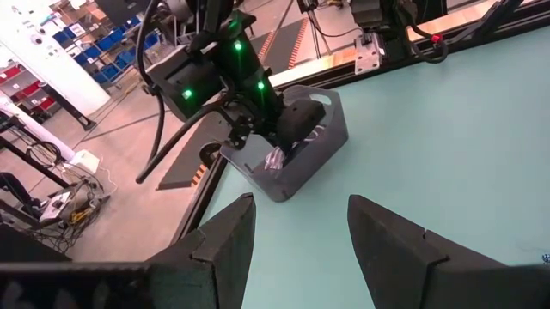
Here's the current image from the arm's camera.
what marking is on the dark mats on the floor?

red and black stripes along the edge

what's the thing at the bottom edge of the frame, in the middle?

black gripper fingers

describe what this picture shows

A wrist camera view over a pale green table, with black gripper fingers in front and another robot arm reaching into a grey bin near the table's edge, in a workshop.

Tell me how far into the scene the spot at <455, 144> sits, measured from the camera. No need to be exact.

Around 369 mm

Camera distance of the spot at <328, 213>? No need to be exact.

Around 386 mm

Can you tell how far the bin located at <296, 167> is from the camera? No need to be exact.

Around 430 mm

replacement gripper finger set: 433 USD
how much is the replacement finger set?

433 USD

